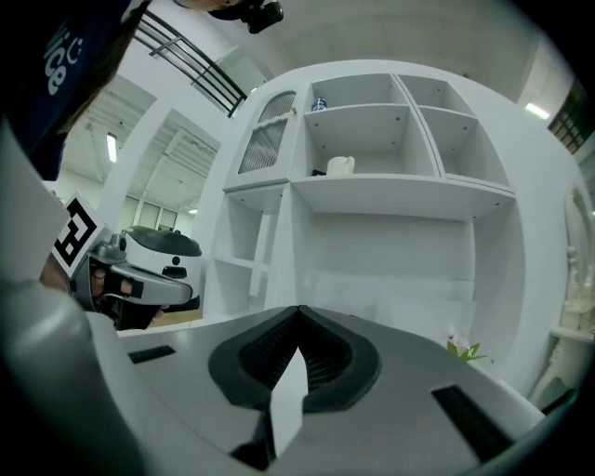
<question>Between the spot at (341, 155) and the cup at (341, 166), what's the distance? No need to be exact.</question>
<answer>31 centimetres</answer>
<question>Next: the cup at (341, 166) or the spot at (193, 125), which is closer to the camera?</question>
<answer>the cup at (341, 166)</answer>
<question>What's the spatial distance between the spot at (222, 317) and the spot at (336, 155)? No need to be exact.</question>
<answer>89 centimetres</answer>
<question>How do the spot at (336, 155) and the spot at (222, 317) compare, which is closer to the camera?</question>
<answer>the spot at (222, 317)</answer>
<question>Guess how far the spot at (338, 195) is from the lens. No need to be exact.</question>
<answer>43 centimetres</answer>
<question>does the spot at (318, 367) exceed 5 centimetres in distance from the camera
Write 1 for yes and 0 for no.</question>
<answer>1</answer>
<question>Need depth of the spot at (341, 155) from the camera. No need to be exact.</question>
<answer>62 centimetres</answer>
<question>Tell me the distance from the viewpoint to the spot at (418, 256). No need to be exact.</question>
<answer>43 centimetres</answer>
